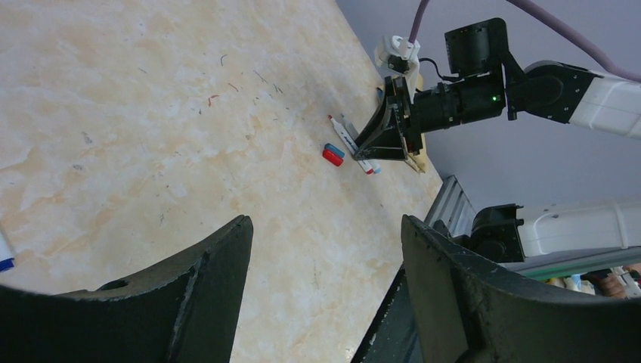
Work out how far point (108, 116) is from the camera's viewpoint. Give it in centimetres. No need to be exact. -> 27 centimetres
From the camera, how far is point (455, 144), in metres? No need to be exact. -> 0.78 metres
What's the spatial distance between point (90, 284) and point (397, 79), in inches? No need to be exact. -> 15 inches
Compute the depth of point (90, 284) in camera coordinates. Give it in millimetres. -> 214 millimetres
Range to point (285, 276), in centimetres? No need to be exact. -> 33 centimetres
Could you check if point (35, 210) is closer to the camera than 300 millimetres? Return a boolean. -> true
